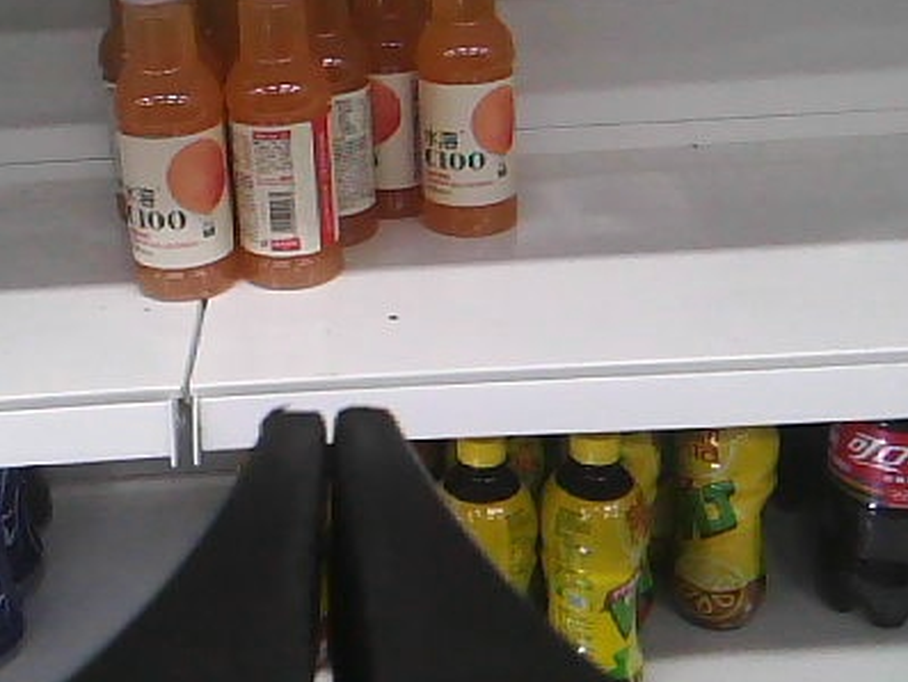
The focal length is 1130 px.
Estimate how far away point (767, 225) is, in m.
0.736
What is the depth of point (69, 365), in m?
0.620
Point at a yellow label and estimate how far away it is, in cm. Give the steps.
Position in the image: (588, 536)
Opposite edges: (548, 582), (637, 584)
Span in the image = √((637 - 548)² + (584 - 582)²) = 89 px
Real span ≈ 5.4 cm
Depth = focal length · real span / span in the image = 1130 · 5.4 / 89 = 68.6 cm
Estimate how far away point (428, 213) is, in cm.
76.0
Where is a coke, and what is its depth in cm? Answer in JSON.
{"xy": [888, 468], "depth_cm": 75.3}
